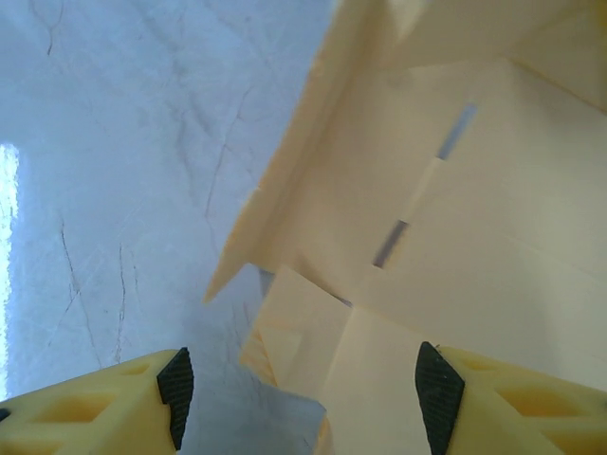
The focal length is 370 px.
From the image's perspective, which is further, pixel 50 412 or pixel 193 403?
pixel 193 403

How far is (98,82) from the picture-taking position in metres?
0.145

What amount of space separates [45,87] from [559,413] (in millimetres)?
181

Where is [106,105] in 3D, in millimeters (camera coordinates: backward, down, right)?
(-143, -48, -75)

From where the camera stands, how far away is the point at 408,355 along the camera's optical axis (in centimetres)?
14.6

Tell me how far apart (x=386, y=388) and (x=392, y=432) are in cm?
1.6

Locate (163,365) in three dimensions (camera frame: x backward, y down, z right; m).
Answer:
(-0.079, 0.029, -0.029)

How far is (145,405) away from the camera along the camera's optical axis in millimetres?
68

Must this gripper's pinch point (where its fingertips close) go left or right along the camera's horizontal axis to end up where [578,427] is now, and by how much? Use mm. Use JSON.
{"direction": "right", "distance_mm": 41}

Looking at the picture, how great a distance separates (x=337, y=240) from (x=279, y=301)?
3.3cm

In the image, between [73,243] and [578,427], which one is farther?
[73,243]

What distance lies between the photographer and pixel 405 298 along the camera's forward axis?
15.0cm

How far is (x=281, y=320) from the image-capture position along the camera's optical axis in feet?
0.454

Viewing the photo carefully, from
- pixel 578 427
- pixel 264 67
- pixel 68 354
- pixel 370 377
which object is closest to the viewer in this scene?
pixel 578 427

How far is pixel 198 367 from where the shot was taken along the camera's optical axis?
0.128 meters

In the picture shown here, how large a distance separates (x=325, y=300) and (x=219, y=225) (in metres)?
0.050

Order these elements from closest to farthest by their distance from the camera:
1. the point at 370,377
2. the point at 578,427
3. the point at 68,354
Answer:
the point at 578,427 → the point at 68,354 → the point at 370,377

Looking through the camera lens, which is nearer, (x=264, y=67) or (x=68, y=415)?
(x=68, y=415)

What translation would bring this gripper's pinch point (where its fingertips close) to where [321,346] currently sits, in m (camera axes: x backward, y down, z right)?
(-0.047, 0.009, 0.007)

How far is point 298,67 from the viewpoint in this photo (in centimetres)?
16.8

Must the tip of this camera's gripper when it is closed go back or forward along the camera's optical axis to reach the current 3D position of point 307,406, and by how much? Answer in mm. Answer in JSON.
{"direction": "forward", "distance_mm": 41}

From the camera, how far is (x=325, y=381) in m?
0.137

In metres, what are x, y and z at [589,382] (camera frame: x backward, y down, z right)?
(-0.155, 0.064, 0.122)

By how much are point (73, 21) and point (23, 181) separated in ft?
0.229

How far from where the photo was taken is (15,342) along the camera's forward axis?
0.118 m

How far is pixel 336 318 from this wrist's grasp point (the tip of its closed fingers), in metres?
0.053

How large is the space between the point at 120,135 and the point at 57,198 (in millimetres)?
32
